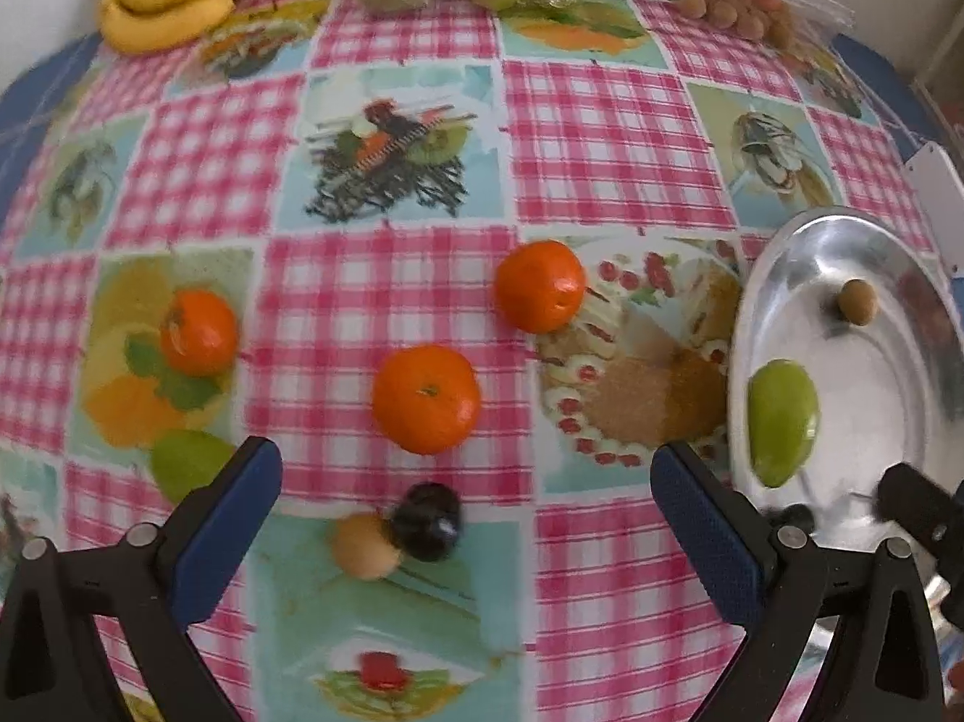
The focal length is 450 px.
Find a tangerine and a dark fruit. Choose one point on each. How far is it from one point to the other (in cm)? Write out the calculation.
Tangerine: at (424, 399), depth ≈ 14.2 cm
Dark fruit: at (428, 516), depth ≈ 13.7 cm
Gap in the image plane ≈ 4.0 cm
Depth gap = 14.2 - 13.7 = 0.5 cm
Straight-line distance = √(gap in the image plane² + depth gap²) = √(4.0² + 0.5²) = 4.0 cm
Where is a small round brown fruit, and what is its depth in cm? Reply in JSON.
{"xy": [364, 553], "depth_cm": 13.5}
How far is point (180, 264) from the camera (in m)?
0.197
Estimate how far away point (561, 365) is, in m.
0.179
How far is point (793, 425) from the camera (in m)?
0.135
